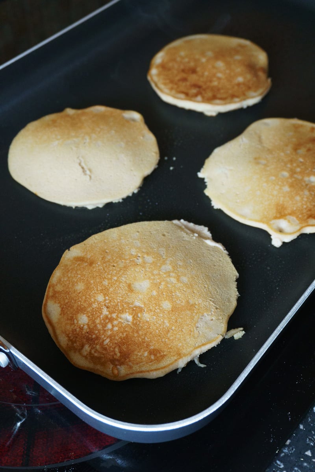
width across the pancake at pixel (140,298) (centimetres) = 11.0
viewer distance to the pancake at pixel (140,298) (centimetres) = 41.0
